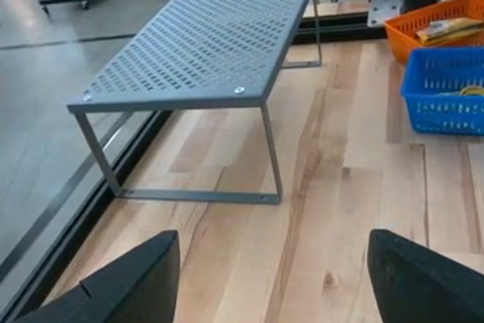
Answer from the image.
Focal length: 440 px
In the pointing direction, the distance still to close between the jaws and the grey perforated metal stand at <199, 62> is 0.38 metres.
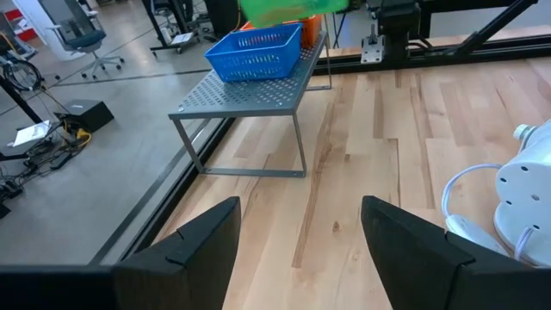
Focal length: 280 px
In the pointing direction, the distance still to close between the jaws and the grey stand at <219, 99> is 0.36 metres.
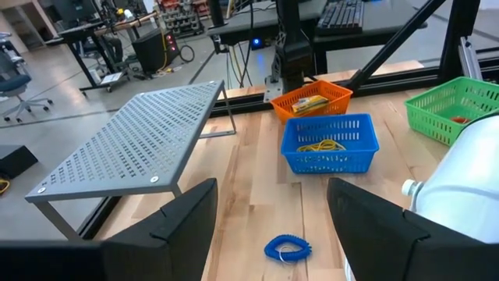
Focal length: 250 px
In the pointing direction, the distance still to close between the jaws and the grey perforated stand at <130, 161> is 0.22 metres.
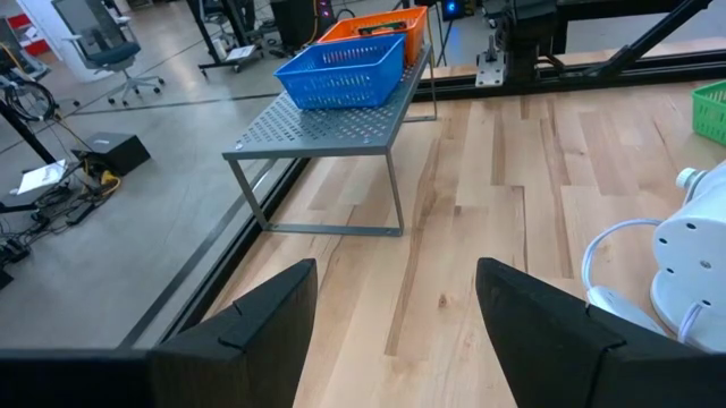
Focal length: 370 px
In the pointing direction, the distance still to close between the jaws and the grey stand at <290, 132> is 0.37 metres.
